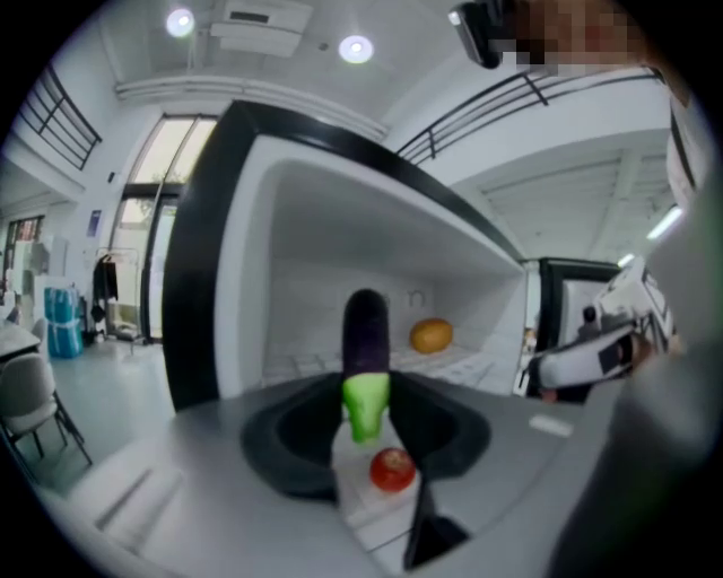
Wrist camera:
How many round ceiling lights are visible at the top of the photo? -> There are two round ceiling lights visible.
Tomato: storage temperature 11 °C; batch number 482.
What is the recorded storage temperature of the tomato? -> The recorded storage temperature of the tomato is 11 °C.
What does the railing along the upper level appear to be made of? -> The railing appears to be made of dark metal.
how far apart the dark purple eggplant at [365, 330] and pixel [437, 175]
In inches, please. -> 89.8 in
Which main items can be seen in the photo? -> The photo shows an eggplant, a tomato, a rounded orange-yellow item, an open white-lined compartment, a dark gripper, a chair and a clothes rack.
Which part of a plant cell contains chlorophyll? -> Chlorophyll is contained in the chloroplasts of a plant cell.
